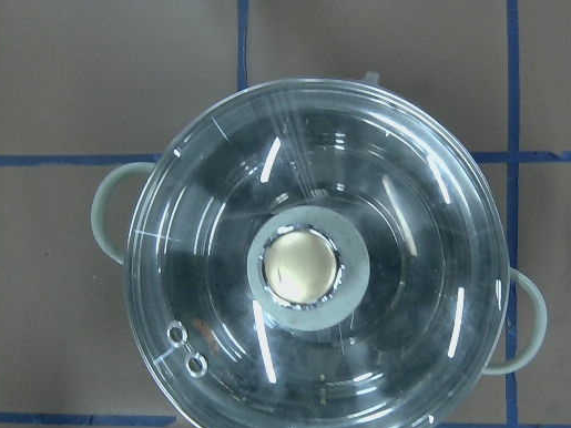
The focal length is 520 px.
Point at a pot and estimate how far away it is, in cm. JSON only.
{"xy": [313, 257], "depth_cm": 26.0}
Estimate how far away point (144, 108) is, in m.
0.469
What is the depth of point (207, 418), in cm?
32.4
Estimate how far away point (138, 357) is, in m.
0.472
